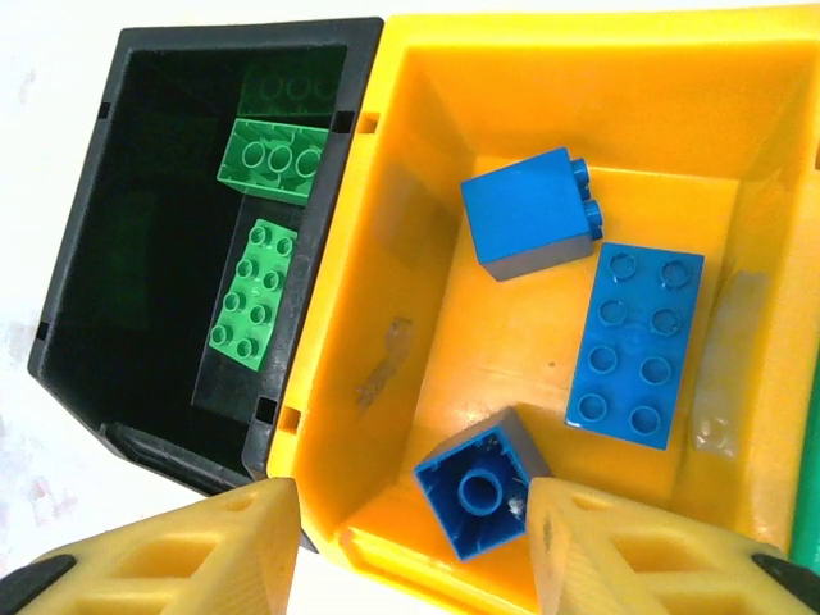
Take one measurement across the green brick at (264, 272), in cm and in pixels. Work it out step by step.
True size ≈ 6.2 cm
Endpoints: (232, 357), (282, 226)
Size in pixels = sqrt((282 - 232)^2 + (357 - 226)^2) = 140 px
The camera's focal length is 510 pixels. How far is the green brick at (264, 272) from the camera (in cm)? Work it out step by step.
Depth = focal length * true size / size in pixels = 510 * 6.2 / 140 = 22.6 cm
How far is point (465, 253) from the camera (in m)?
0.210
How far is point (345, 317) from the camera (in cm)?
14.7
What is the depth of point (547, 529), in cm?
8.1
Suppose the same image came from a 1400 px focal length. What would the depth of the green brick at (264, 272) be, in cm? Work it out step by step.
Depth = focal length * true size / size in pixels = 1400 * 6.2 / 140 = 62.0 cm
